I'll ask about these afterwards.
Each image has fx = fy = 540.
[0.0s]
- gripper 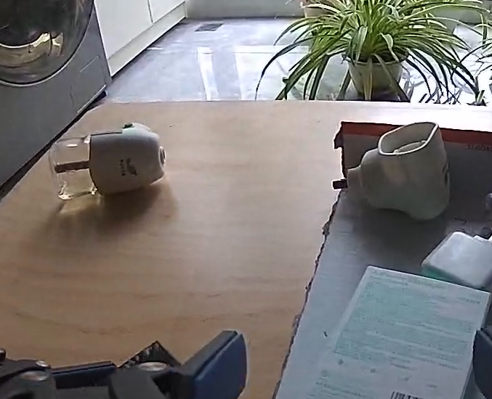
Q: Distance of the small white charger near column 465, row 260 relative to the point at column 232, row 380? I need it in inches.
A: 7.9 in
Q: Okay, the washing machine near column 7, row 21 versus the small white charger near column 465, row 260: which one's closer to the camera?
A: The small white charger
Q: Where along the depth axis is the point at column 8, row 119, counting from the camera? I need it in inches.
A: 46.4 in
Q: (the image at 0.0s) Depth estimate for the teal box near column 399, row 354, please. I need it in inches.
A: 9.2 in
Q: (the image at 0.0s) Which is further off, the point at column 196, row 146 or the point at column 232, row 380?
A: The point at column 196, row 146
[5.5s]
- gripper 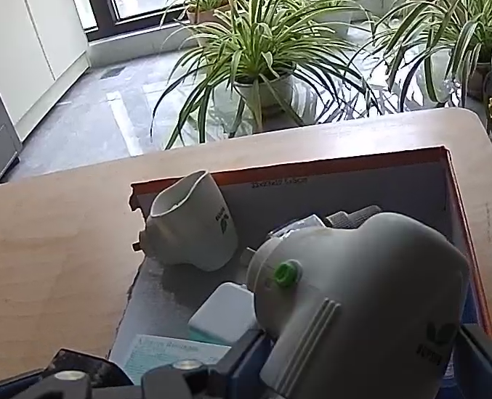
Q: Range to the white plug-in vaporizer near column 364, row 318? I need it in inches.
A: 4.4 in
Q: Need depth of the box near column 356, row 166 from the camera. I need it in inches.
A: 13.7 in
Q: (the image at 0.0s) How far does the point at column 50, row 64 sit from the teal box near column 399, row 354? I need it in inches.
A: 46.5 in
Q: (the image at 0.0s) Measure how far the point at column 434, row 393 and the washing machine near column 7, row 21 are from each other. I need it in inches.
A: 46.6 in
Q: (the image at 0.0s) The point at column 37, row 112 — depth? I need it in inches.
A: 49.7 in
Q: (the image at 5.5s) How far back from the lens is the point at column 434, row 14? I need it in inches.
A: 41.9 in
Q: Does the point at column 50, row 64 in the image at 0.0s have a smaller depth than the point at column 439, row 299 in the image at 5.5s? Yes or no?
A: No
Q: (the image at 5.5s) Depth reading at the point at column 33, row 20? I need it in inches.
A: 65.0 in
